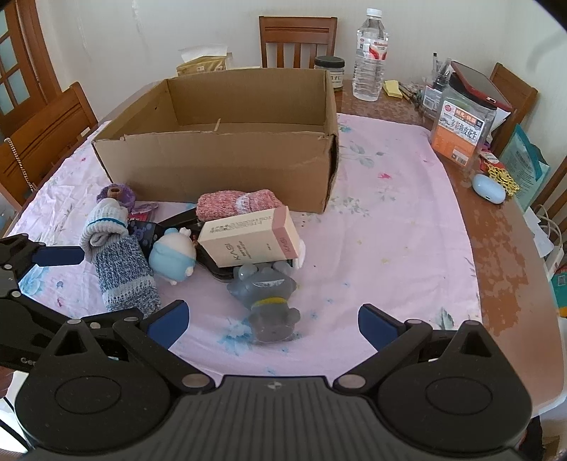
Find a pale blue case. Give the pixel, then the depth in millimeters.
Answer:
[489, 188], 293 millimeters

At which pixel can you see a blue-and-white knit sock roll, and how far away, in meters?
[124,280], 0.204 meters

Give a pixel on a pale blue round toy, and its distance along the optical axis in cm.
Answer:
(172, 259), 22.6 cm

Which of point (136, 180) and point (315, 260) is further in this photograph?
point (136, 180)

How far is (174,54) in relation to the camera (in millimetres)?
1170

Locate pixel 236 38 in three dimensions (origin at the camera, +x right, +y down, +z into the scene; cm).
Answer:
(-20.0, -108.3, 107.6)

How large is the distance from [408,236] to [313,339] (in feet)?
0.521

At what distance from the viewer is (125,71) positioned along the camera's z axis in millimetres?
1246

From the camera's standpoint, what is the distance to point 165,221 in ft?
0.951

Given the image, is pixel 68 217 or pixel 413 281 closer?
pixel 413 281

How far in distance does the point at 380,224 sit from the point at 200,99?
36.3cm

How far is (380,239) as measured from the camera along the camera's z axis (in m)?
0.272

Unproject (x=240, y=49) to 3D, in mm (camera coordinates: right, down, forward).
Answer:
(-180, -1037, 1130)

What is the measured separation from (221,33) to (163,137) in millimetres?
1314

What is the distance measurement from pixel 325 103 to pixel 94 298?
42.8cm

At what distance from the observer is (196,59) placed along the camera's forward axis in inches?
21.09

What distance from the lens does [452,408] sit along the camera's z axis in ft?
0.129

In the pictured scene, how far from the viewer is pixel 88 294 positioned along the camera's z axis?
247 mm

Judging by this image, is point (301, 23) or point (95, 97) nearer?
point (301, 23)

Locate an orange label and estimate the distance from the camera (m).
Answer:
(461, 120), 0.294 m

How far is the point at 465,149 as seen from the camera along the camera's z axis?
1.039 feet

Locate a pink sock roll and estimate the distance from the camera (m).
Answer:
[230, 204], 0.237 m

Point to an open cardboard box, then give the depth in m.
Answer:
[219,170], 0.264 m
